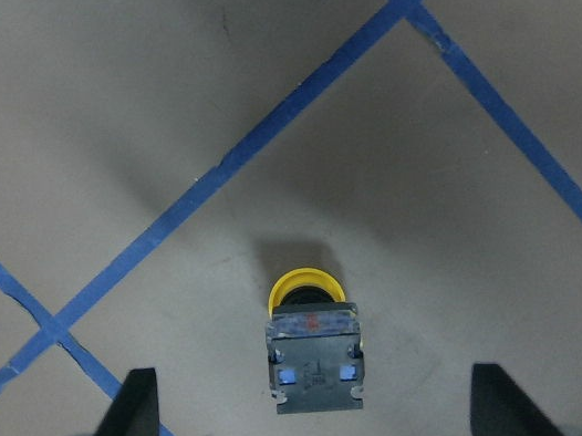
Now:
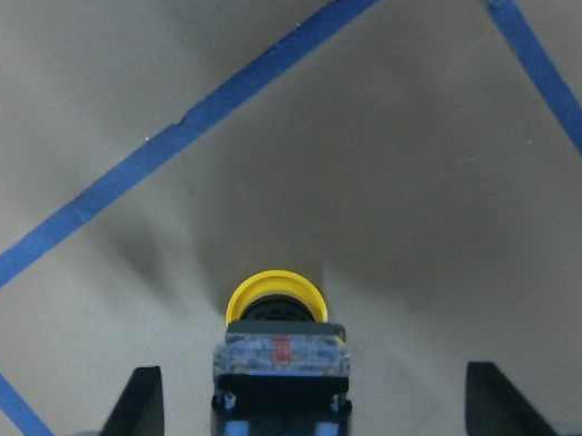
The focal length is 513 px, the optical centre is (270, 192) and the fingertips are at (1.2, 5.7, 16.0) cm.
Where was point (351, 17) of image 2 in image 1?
[339, 73]
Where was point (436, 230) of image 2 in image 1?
[422, 226]
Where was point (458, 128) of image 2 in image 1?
[430, 147]
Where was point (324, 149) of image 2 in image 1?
[329, 174]
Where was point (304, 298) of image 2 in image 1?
[326, 286]
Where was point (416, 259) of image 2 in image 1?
[409, 249]
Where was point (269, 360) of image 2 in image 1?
[304, 328]
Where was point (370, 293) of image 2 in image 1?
[376, 278]
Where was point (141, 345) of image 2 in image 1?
[206, 335]
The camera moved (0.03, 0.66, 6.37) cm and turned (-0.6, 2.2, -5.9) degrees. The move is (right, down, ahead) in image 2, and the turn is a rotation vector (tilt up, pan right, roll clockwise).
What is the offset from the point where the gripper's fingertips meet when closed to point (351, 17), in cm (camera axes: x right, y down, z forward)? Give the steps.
Same point in image 1: (339, 73)
Lens distortion: small
Corrected for the turn = (339, 73) rotated by (0.6, -2.2, 5.9) degrees = (331, 75)
Parallax in y = 75 - 17 = 58 px
Pixels from centre = 75 - 192 = -117 px
Depth = (focal length · move down - pixels from centre · move ahead) / parallax = (513 · 0.66 - (-117) · 6.37) / 58 = (338.58 - (-745.29)) / 58 = 1083.87 / 58 = 18.7 cm
Right of the camera = (x - centre x) · depth / focal length = (351 - 270) · 18.7 / 513 = 3.0 cm
Down from the camera = (y - centre y) · depth / focal length = (17 - 192) · 18.7 / 513 = -6.4 cm
From the fingertips = (right, down, depth) - fingertips = (3.0, -6.4, 18.7) - (1.2, 5.7, 16.0) = (1.8, -12.1, 2.7) cm
Is that point where the fingertips would close? no
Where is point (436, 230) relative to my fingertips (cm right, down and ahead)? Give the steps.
Same point in image 1: (422, 226)
Lens distortion: small
Corrected for the turn = (422, 226) rotated by (0.6, -2.2, 5.9) degrees = (397, 235)
Parallax in x = 397 - 436 = -39 px
Pixels from centre = 397 - 270 = 127 px
Depth = (focal length · move right - pixels from centre · move ahead) / parallax = (513 · 0.03 - 127 · 6.37) / (-39) = (15.39 - 808.99) / (-39) = -793.6 / (-39) = 20.3 cm
Right of the camera = (x - centre x) · depth / focal length = (436 - 270) · 20.3 / 513 = 6.6 cm
Down from the camera = (y - centre y) · depth / focal length = (230 - 192) · 20.3 / 513 = 1.5 cm
From the fingertips = (right, down, depth) - fingertips = (6.6, 1.5, 20.3) - (1.2, 5.7, 16.0) = (5.4, -4.2, 4.3) cm
Is that point where the fingertips would close? no
